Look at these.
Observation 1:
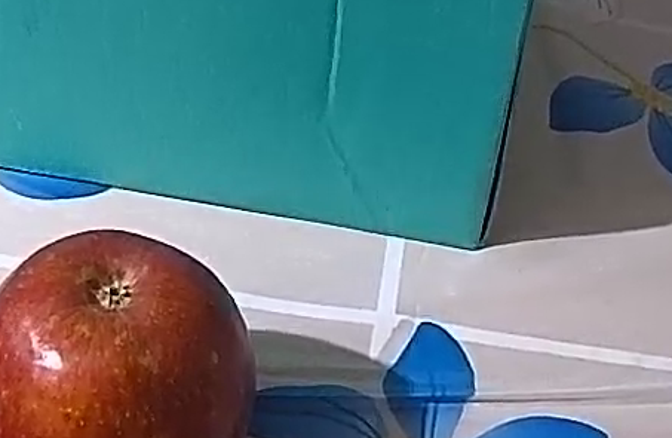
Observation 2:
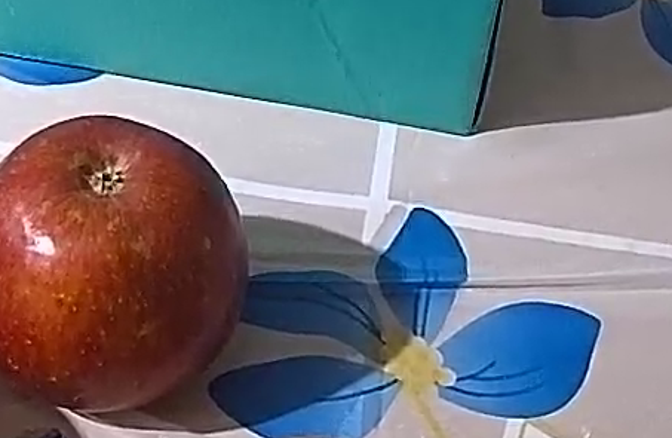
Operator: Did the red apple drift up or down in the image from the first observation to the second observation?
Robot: Up
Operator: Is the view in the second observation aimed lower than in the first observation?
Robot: Yes
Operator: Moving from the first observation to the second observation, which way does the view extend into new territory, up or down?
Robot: Down
